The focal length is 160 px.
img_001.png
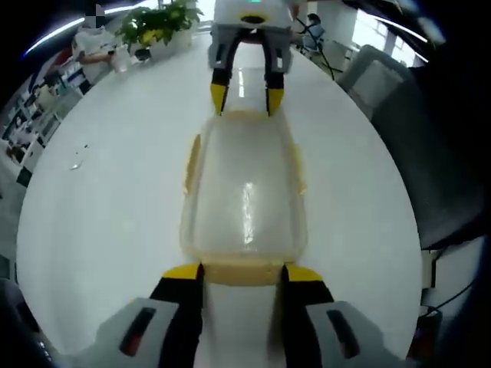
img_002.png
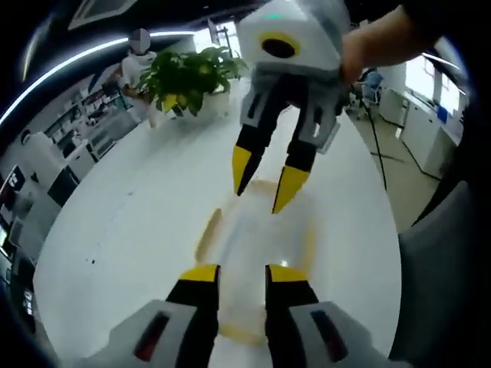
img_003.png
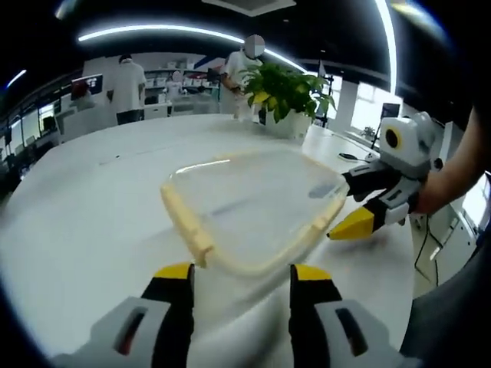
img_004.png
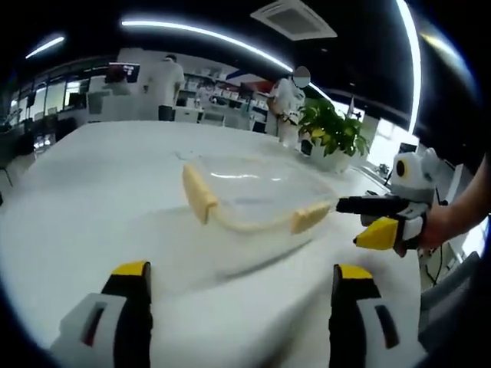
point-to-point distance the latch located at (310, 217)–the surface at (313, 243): 93mm
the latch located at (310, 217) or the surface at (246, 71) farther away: the surface at (246, 71)
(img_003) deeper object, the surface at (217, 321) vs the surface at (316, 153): the surface at (316, 153)
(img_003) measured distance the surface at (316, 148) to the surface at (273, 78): 313mm
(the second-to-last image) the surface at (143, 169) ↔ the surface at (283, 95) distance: 502mm
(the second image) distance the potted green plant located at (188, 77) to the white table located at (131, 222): 442mm
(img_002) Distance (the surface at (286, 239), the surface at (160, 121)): 777mm
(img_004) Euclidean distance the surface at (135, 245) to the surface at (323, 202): 193mm
